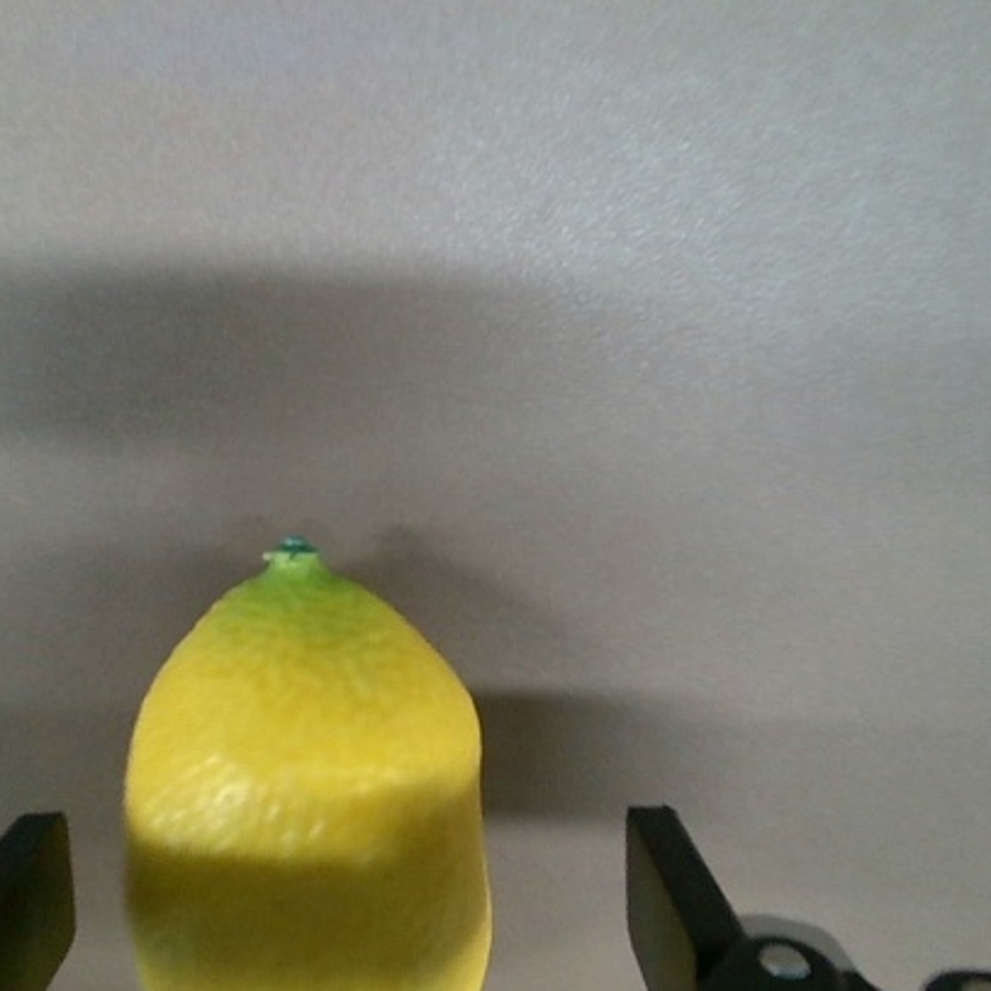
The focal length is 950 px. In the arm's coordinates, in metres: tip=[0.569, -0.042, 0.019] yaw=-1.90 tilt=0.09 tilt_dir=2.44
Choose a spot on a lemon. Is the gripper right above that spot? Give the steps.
Lemon: at (303, 792)
Going straight down, the gripper lands at: (349, 821)
Offset right in the picture ≈ -0.003 m
Offset up in the picture ≈ 0.027 m
Picture right, in the arm's axes = (cos(yaw), sin(yaw)) = (cos(-1.90), sin(-1.90)) = (-0.323, -0.946)
Picture up, in the arm's axes = (-sin(yaw), cos(yaw)) = (0.946, -0.323)
Move = offset right * picture right + offset up * picture up = -0.003 * (-0.323, -0.946) + 0.027 * (0.946, -0.323) = (0.027, -0.006) m
Target = tip + move = (0.569, -0.042) + (0.027, -0.006) = (0.596, -0.048) m
Length of the move = sqrt(0.027^2 + (-0.006)^2) = 0.028 m
Lined up (within 0.02 m)? 0.028 >= 0.02, so no
